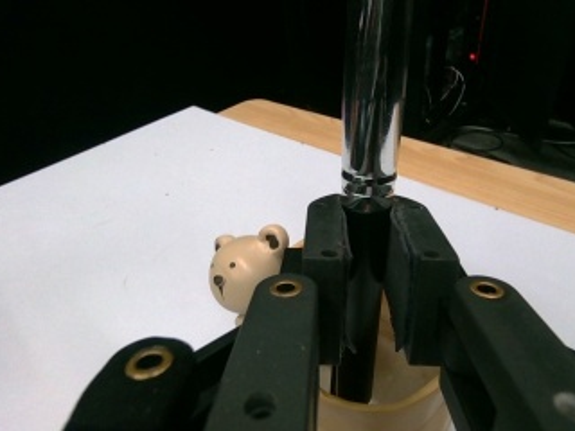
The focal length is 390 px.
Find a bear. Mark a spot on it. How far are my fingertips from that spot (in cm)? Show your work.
Where the fingertips would meet: pixel (360, 238), depth ≈ 11.2 cm
Bear: pixel (243, 264), depth ≈ 11.5 cm
Forward = object depth - fingertip depth = 11.5 - 11.2 = 0.3 cm
Right of the fingertips ≈ -3.4 cm
Down from the fingertips ≈ 0.8 cm
Straight-line distance = √(forward² + right² + down²) = √(0.3² + (-3.4)² + 0.8²) = 3.5 cm
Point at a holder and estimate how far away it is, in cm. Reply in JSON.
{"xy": [381, 408], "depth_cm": 9.5}
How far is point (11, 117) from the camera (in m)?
0.724
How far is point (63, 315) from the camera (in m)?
0.241
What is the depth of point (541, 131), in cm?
146.1
